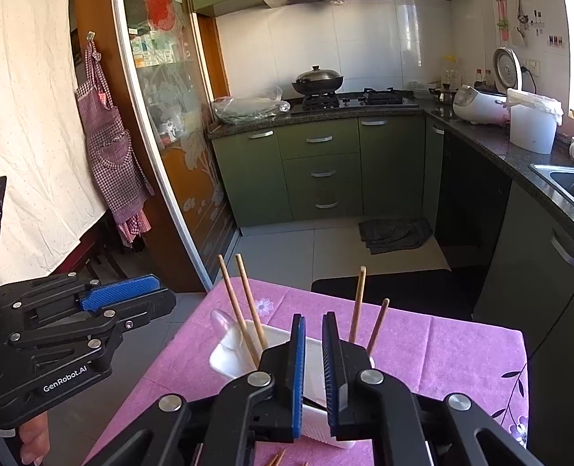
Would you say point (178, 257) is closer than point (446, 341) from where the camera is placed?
No

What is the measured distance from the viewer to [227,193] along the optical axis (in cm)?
183.6

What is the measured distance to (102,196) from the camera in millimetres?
1148

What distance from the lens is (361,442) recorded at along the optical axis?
26.5cm

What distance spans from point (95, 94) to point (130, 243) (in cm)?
75.6

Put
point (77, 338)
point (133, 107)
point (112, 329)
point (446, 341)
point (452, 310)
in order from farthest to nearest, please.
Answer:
point (452, 310)
point (133, 107)
point (446, 341)
point (112, 329)
point (77, 338)

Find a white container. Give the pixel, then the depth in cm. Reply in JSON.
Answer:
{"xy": [229, 357], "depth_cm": 24.7}

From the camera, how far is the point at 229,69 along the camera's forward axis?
1835mm

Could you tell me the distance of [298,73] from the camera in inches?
71.43

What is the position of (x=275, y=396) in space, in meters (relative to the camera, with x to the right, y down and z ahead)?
(-0.004, 0.048, 0.074)

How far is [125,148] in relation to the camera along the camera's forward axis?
3.531 feet

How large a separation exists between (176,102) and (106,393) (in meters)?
1.563

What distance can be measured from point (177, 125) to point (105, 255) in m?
1.091

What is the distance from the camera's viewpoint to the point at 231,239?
6.281ft

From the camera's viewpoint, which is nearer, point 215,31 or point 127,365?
point 127,365

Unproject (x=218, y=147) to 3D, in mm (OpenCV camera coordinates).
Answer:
(-418, -521, 1645)

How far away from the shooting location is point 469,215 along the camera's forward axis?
1014mm

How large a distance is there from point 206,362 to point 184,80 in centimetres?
150.4
